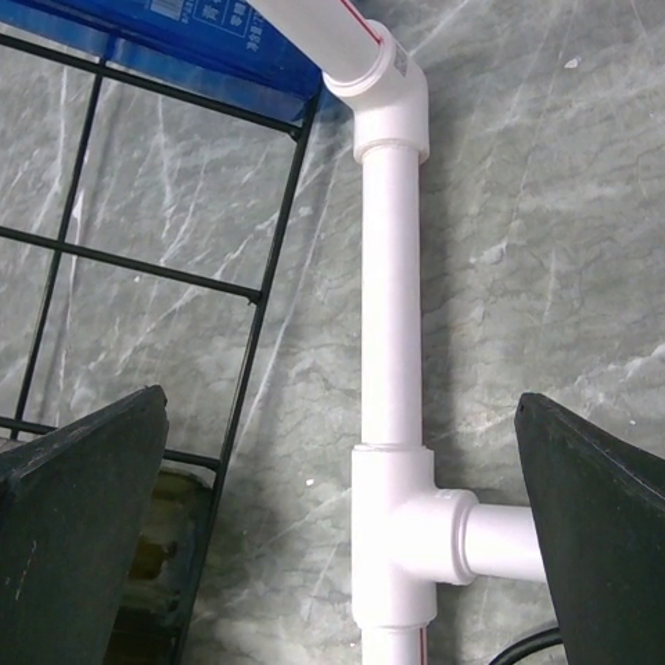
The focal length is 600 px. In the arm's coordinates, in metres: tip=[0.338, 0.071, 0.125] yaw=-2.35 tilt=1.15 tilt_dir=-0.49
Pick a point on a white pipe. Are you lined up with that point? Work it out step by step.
White pipe: at (503, 554)
Spot straight below the gripper: (498, 423)
Error right in the picture ≈ 0.009 m
Error up in the picture ≈ -0.046 m
Picture right, in the arm's axes = (cos(yaw), sin(yaw)) = (cos(-2.35), sin(-2.35)) = (-0.703, -0.711)
Picture up, in the arm's axes = (-sin(yaw), cos(yaw)) = (0.711, -0.703)
Move = error right * picture right + error up * picture up = 0.009 * (-0.703, -0.711) + (-0.046) * (0.711, -0.703) = (-0.039, 0.026) m
Goal = tip + move = (0.338, 0.071) + (-0.039, 0.026) = (0.299, 0.097) m
Distance to move = sqrt((-0.039)^2 + 0.026^2) = 0.047 m
Lined up (within 0.02 m)? 0.047 >= 0.02, so no
